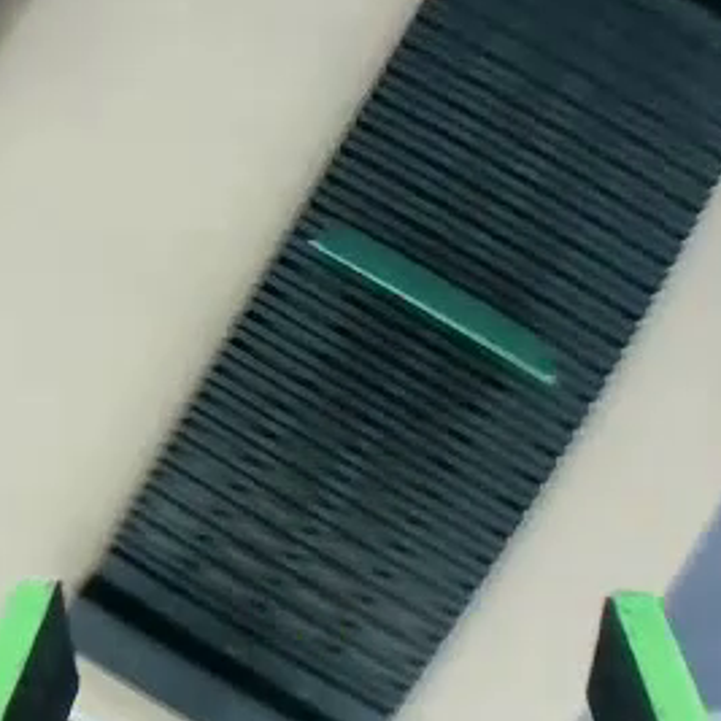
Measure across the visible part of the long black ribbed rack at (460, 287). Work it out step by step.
Real size ~ 17.3 cm
Edge pixels: (289, 234), (589, 406)
Size in the image = sqrt((589 - 289)**2 + (406 - 234)**2) = 346 px
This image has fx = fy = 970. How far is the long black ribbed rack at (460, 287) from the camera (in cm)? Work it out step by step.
Depth = focal length * real size / size in the image = 970 * 17.3 / 346 = 48.5 cm
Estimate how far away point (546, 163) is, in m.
0.467
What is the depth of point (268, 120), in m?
0.500
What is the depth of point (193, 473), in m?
0.486
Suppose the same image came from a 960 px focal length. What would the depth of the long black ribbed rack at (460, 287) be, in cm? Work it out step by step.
Depth = focal length * real size / size in the image = 960 * 17.3 / 346 = 48.0 cm
